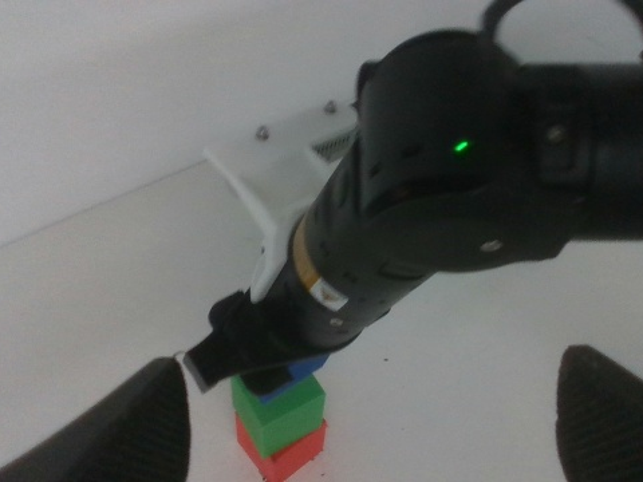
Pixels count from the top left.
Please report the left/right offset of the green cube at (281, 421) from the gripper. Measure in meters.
Maybe 0.053 meters left.
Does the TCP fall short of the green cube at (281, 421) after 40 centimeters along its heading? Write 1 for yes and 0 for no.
0
